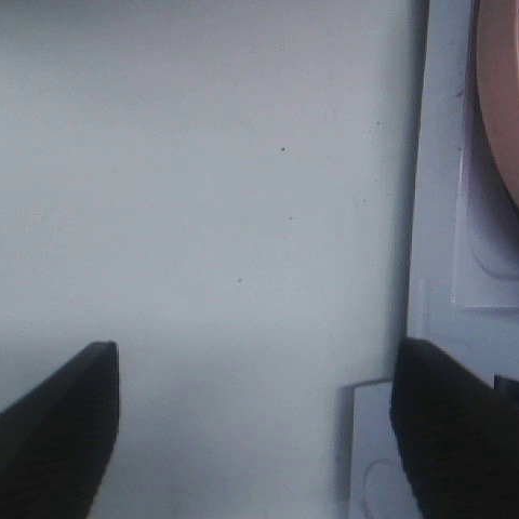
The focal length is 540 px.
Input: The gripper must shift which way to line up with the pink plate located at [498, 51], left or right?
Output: right
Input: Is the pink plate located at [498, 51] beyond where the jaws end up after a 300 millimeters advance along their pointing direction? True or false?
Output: false
